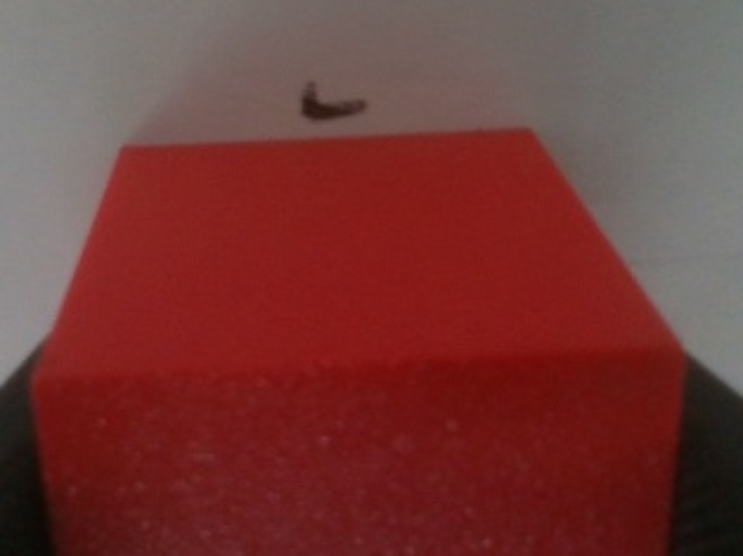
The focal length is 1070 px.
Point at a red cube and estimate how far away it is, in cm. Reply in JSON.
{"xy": [360, 372], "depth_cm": 8.2}
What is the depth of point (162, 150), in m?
0.117
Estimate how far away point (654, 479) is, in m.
0.088
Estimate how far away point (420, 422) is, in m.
0.084
